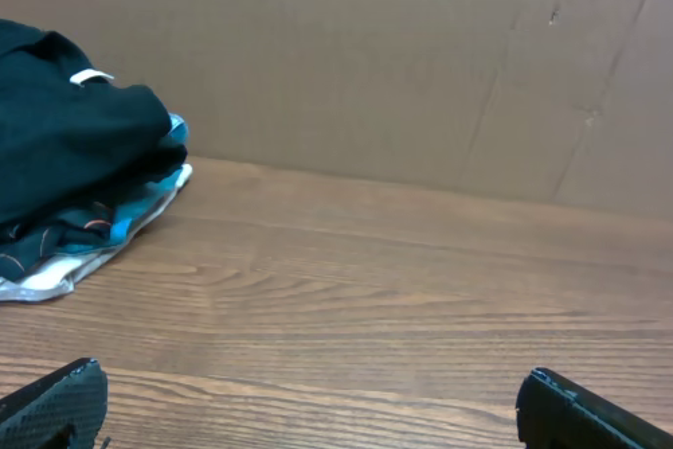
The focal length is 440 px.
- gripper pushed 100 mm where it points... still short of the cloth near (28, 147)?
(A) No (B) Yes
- (B)
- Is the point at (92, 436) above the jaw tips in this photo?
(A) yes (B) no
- (B)
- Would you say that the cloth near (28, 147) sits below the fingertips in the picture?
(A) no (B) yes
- (A)
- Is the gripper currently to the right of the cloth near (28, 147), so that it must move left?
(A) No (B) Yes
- (B)
